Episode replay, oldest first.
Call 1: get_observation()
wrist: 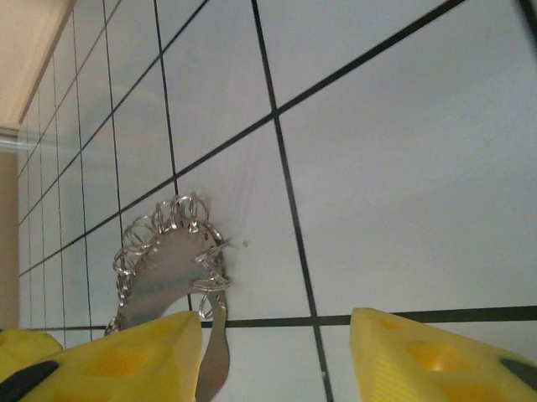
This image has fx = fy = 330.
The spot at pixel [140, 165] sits 27.3 cm from the camera.
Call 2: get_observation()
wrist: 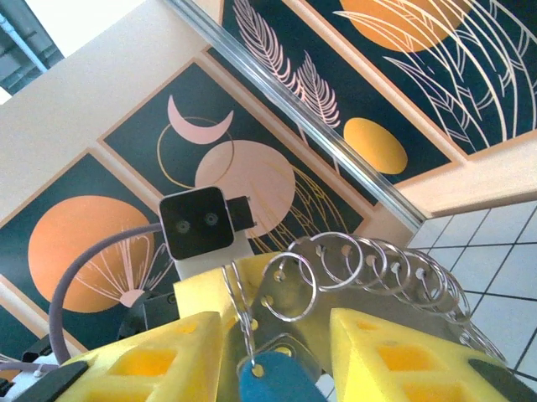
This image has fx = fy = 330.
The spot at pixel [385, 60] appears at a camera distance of 58.8 cm.
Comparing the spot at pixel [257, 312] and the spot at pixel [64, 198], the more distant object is the spot at pixel [64, 198].
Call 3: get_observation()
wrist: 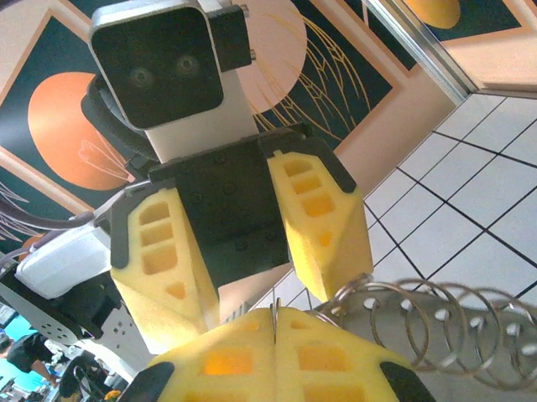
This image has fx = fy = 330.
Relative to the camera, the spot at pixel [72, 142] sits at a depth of 73.0 cm.
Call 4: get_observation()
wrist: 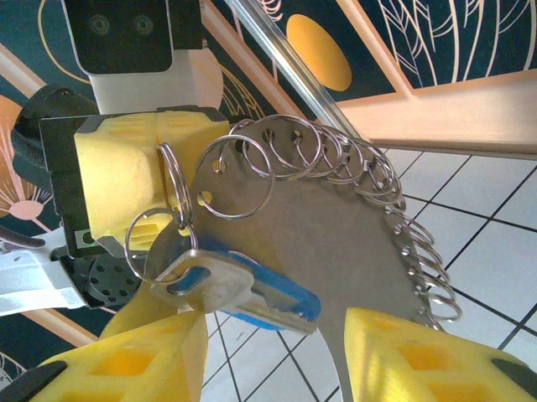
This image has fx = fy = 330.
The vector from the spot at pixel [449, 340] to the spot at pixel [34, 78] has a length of 77.4 cm.
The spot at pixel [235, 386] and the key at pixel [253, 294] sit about 47.8 cm from each other.
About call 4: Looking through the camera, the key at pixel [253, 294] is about 9.9 cm away.
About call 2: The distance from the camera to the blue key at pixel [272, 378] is 10.7 cm.
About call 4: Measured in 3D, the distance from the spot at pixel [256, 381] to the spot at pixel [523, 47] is 52.8 cm.
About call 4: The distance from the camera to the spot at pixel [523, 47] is 34.7 cm.
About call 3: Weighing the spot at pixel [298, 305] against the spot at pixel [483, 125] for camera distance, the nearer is the spot at pixel [483, 125].
